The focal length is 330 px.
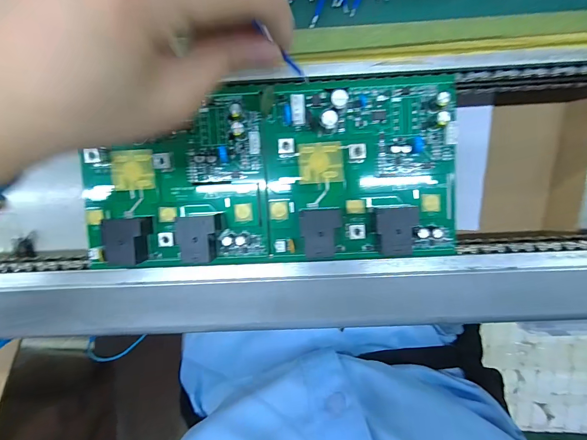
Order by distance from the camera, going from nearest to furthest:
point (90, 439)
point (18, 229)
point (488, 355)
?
point (18, 229) < point (90, 439) < point (488, 355)

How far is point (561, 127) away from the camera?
12.44 inches

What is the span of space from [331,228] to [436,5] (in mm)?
154

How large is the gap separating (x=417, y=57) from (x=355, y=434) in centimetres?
23.4

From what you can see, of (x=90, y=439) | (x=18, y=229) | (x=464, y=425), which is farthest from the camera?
(x=90, y=439)

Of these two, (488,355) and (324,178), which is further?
(488,355)

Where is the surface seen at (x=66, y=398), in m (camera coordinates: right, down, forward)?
(-0.274, 0.215, 0.396)

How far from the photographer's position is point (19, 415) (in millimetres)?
324

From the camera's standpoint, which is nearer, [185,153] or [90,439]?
[185,153]

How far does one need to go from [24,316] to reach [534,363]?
2.963ft

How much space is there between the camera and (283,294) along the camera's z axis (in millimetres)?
227

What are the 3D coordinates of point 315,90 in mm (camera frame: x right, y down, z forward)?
(15, -88, 224)

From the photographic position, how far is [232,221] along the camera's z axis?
0.235 metres

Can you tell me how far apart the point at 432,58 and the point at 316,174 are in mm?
106

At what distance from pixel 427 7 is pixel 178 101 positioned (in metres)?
0.175

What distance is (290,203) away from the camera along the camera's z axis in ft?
0.763

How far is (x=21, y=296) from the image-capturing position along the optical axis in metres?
0.217

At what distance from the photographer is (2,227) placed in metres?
0.348

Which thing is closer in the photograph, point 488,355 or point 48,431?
point 48,431

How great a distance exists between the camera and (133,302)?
0.772 feet

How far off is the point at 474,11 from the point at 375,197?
0.130 meters

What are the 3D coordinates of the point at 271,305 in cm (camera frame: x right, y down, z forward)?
(-1.5, 5.9, 22.8)

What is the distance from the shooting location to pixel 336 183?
230 mm
